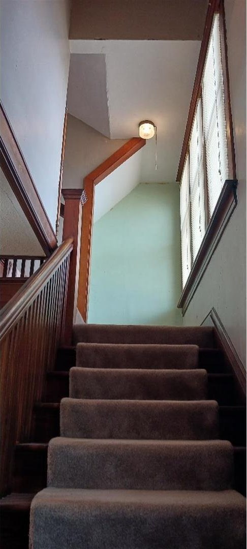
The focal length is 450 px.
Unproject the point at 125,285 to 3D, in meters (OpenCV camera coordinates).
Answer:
(0.02, 0.13, 5.29)

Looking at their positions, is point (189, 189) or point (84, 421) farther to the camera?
point (189, 189)

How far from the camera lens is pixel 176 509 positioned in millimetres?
1442

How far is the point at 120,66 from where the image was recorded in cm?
409

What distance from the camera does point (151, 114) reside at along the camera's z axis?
471cm

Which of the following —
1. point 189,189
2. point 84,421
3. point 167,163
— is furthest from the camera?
point 167,163

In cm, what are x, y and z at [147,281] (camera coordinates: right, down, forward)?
(28, 9, 532)

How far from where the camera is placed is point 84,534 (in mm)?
1429

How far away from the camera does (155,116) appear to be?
4746mm

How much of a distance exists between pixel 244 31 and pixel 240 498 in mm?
2022

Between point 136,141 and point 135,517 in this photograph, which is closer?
point 135,517

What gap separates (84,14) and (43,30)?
4.58 ft

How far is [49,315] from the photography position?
241cm

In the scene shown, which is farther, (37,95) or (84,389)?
(37,95)

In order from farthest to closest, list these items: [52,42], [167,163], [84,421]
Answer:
1. [167,163]
2. [52,42]
3. [84,421]

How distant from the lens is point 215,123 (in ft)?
10.1

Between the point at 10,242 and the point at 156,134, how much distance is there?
2357 mm

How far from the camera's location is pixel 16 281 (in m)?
4.10

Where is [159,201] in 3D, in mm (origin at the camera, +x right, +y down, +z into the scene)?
(462, -933, 5734)

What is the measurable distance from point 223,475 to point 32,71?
2254mm

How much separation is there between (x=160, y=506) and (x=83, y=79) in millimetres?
3922

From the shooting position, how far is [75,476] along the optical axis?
169 centimetres

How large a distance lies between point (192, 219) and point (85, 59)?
5.73 ft
